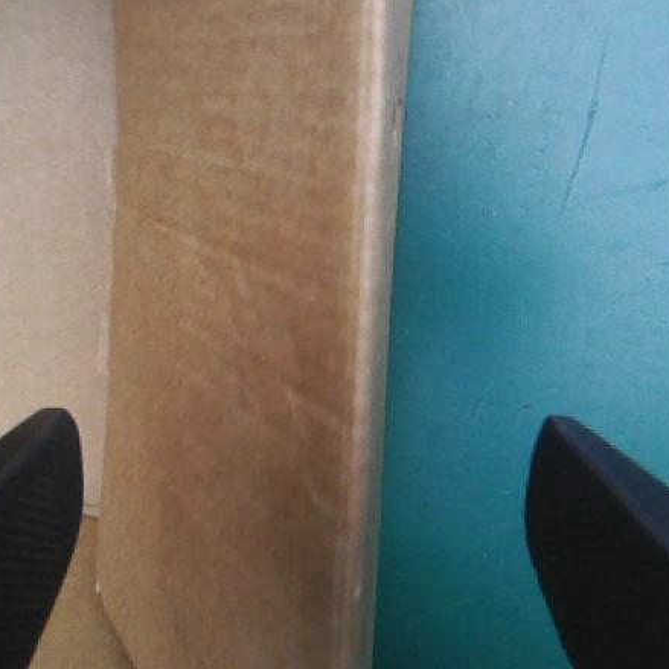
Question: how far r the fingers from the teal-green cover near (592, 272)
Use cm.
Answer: 11.7 centimetres

